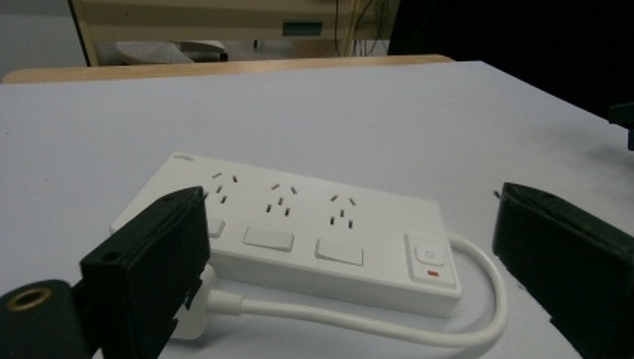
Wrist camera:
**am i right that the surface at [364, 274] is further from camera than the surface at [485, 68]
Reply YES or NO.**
NO

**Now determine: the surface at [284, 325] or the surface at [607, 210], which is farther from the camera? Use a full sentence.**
Depth comparison of the surface at [284, 325] and the surface at [607, 210]: the farther is the surface at [607, 210].

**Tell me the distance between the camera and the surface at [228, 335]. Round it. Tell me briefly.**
The depth of the surface at [228, 335] is 0.18 meters.

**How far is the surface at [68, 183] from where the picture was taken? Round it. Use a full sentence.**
Along the camera's viewing axis, the surface at [68, 183] is 0.24 meters out.

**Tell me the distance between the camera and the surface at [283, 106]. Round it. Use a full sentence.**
Looking through the camera, the surface at [283, 106] is about 0.39 meters away.

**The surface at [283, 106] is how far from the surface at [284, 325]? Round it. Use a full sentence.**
The vector from the surface at [284, 325] to the surface at [283, 106] has a length of 0.27 meters.

